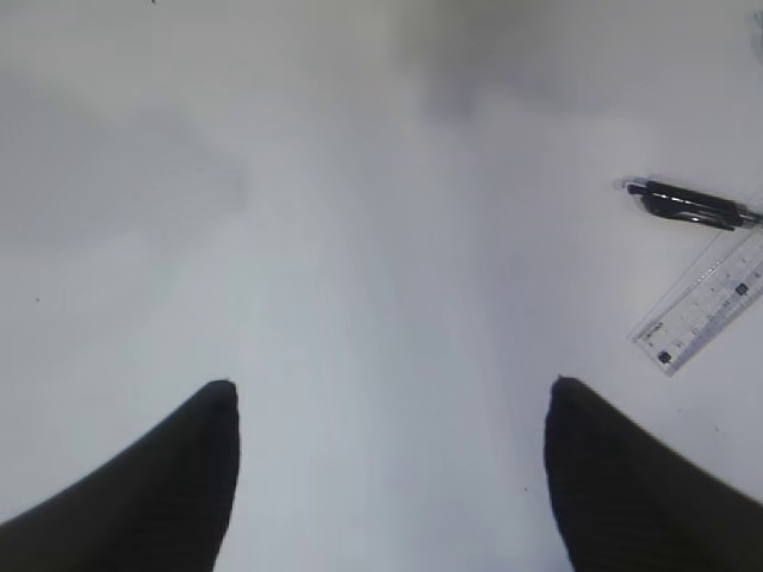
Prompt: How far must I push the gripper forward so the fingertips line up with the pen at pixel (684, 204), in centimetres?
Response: About 18.2 cm, forward only.

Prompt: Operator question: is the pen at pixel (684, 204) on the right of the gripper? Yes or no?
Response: Yes

